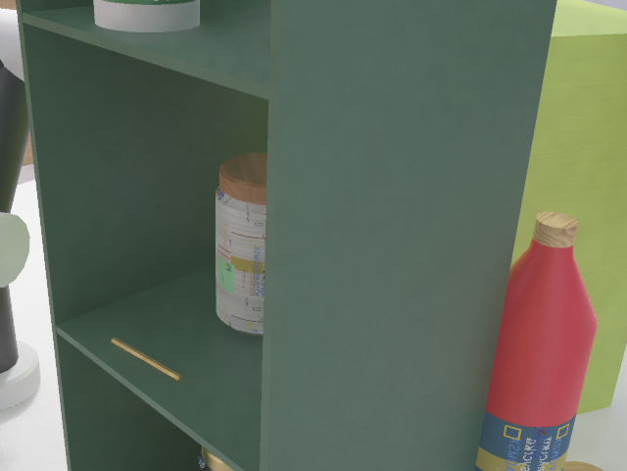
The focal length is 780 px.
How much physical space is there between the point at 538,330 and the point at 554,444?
0.108 m

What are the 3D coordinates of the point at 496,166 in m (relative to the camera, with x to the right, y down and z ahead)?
(0.117, -0.044, 0.499)

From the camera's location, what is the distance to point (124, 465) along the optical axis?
66.7 centimetres

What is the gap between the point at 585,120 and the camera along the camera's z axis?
2.303 feet

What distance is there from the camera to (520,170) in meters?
0.526

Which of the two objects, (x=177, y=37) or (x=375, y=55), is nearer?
(x=375, y=55)

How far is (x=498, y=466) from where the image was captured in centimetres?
63.0

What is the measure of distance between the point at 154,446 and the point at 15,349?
251 millimetres

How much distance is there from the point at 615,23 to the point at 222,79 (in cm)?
50.9

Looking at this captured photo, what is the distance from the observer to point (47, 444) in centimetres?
78.5

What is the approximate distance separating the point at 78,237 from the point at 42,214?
0.117 feet

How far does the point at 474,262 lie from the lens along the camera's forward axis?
522mm

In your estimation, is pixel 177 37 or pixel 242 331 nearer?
pixel 177 37

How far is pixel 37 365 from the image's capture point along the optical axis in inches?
33.81

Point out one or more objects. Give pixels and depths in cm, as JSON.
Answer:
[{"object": "bottle", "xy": [539, 355], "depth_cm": 57.9}]

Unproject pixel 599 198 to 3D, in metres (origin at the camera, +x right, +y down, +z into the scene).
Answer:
(0.273, -0.035, 0.749)

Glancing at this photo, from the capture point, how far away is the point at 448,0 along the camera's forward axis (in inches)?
15.84
